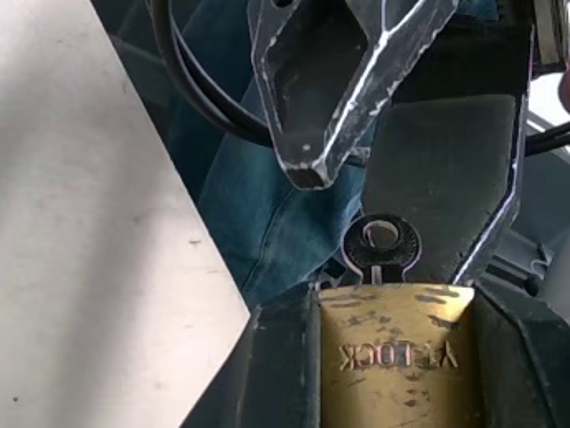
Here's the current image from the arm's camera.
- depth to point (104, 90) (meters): 0.281
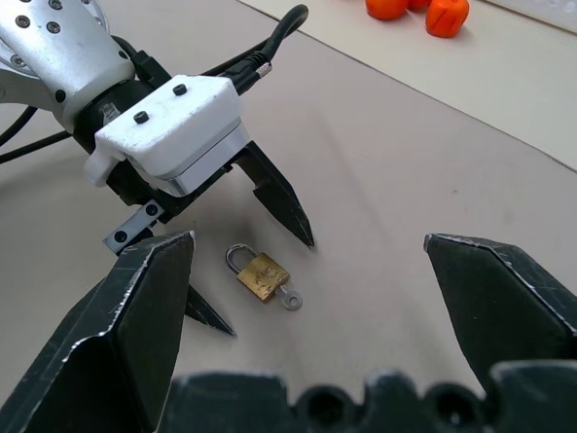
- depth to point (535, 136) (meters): 0.306
